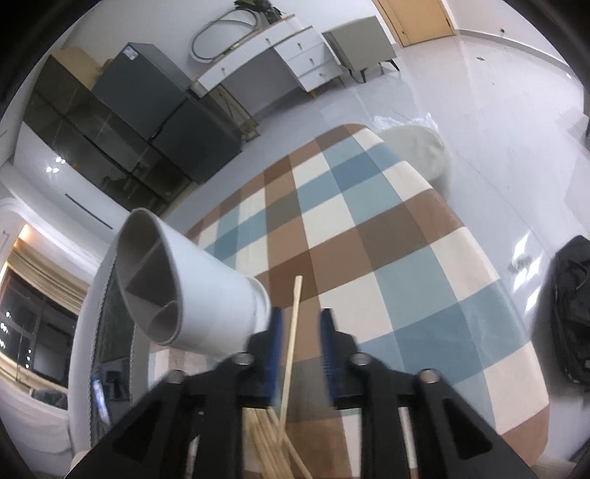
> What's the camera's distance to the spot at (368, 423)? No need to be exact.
5 centimeters
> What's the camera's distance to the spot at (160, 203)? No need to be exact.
190 centimeters
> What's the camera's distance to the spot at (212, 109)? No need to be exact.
147 centimeters
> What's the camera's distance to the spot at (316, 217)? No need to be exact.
30 centimeters
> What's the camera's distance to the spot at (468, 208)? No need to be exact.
50 centimeters
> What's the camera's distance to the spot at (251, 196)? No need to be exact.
42 centimeters
